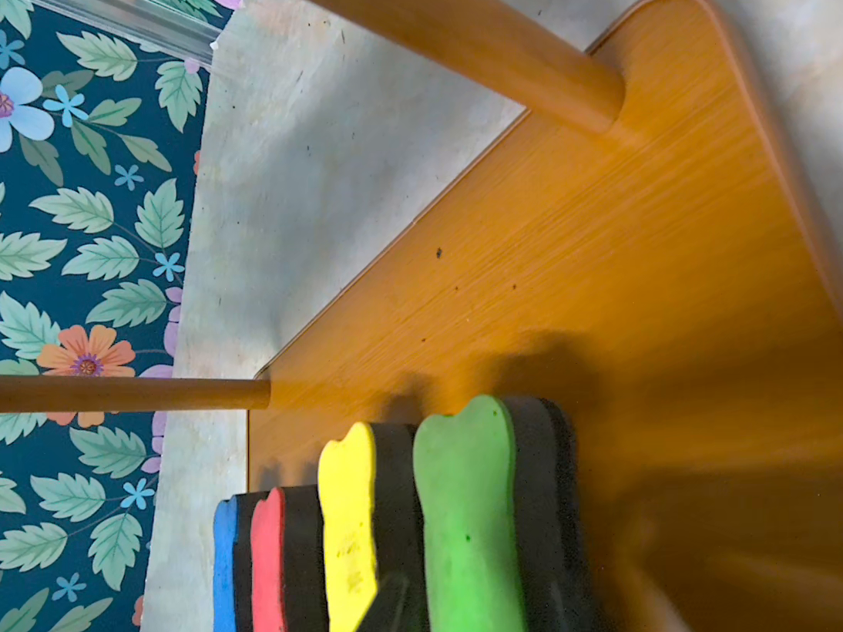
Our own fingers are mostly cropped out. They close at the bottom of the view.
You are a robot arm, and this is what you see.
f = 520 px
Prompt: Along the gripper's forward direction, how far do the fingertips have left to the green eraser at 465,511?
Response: approx. 2.0 cm

